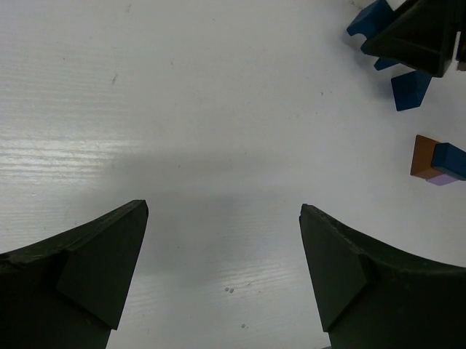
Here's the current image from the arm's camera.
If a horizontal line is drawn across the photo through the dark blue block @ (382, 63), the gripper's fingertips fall below it.
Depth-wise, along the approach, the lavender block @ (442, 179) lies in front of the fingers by 147 millimeters.
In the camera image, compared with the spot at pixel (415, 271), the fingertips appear higher.
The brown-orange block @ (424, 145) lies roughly 318 millimeters from the fingertips.
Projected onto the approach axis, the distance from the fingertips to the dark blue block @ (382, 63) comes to 202 millimeters.
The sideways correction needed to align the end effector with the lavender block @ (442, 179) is 272 millimeters right.
